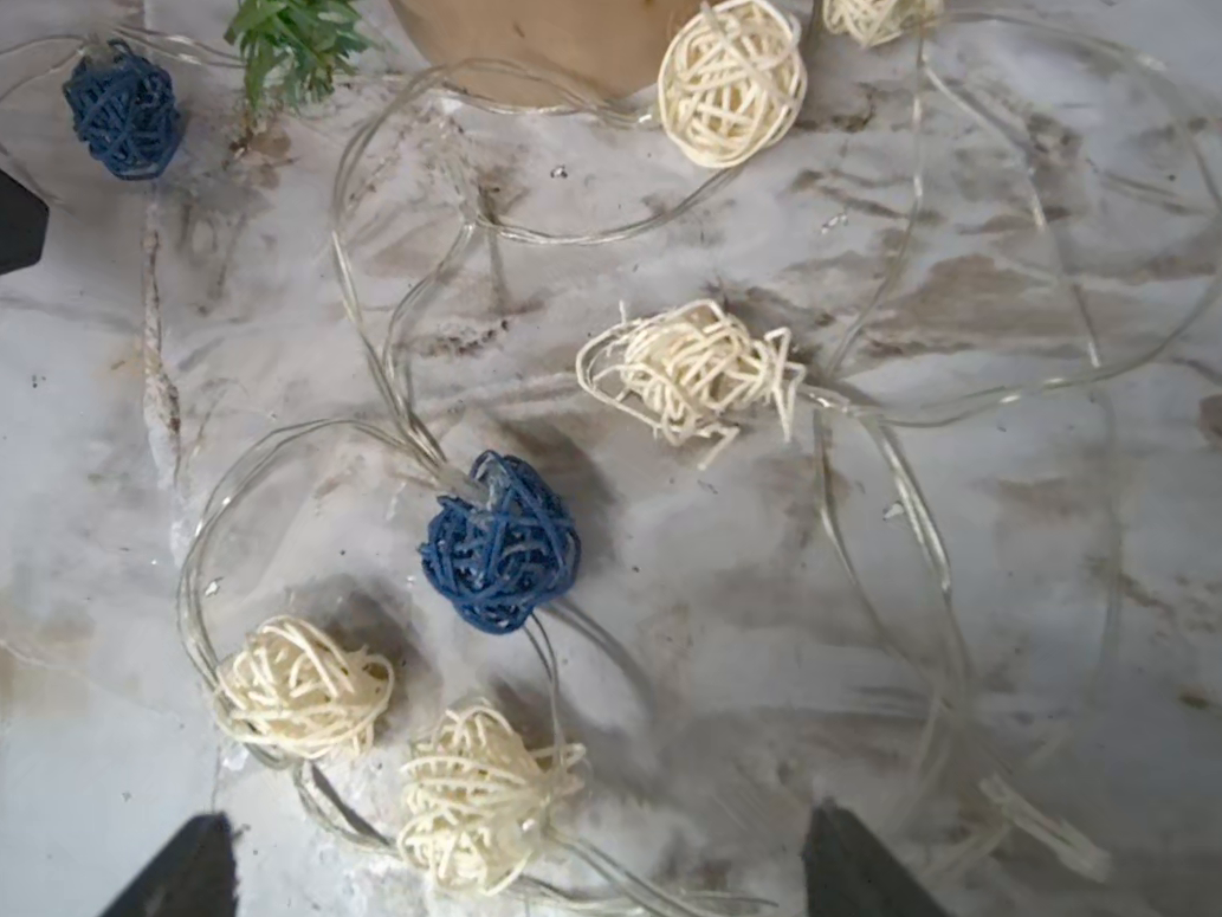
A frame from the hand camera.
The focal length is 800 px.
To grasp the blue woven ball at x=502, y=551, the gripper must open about 3.0 cm.
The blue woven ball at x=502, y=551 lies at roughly 15.7 cm from the camera.
